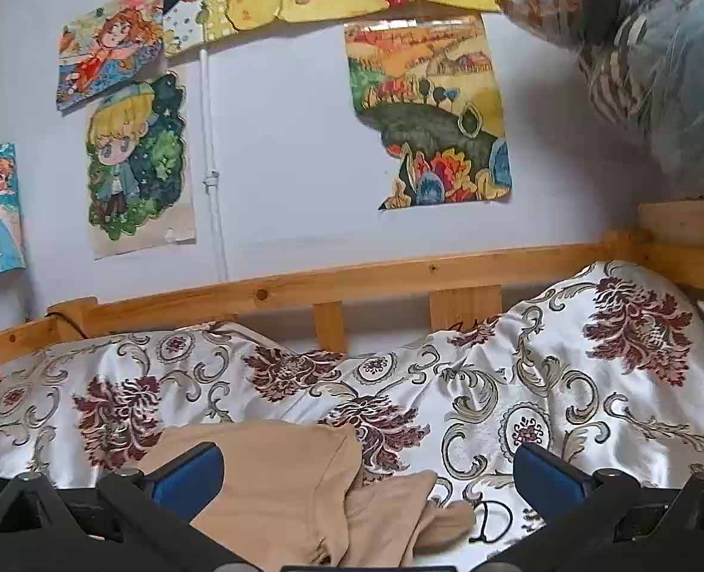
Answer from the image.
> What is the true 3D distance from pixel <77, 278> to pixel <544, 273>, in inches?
36.8 inches
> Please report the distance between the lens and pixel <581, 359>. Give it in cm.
45.9 centimetres
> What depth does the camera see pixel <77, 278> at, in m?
0.858 metres
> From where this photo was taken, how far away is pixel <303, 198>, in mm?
795 millimetres
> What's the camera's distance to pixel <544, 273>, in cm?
68.7 centimetres
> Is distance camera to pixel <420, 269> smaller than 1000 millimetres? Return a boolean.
True
